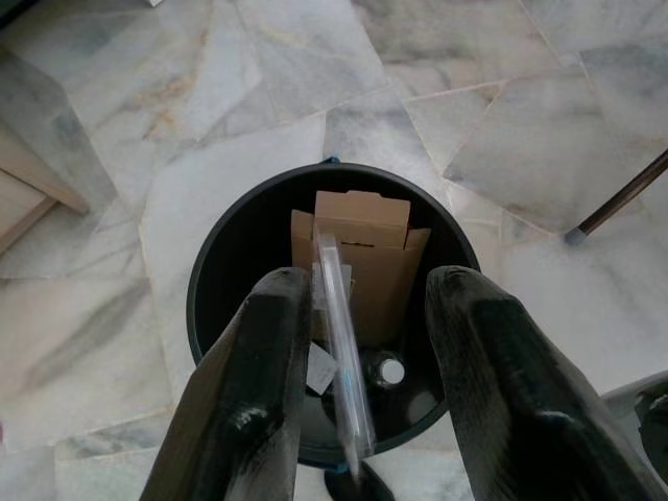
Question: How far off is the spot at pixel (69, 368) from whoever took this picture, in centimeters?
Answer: approx. 71 cm

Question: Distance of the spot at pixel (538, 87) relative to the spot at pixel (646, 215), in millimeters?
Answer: approx. 311 mm

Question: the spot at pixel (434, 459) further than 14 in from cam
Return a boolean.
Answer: true

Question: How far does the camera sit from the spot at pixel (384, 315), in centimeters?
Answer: approx. 60 cm

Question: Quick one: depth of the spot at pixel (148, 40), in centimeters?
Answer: approx. 89 cm

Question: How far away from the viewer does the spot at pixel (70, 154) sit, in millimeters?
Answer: approx. 832 mm

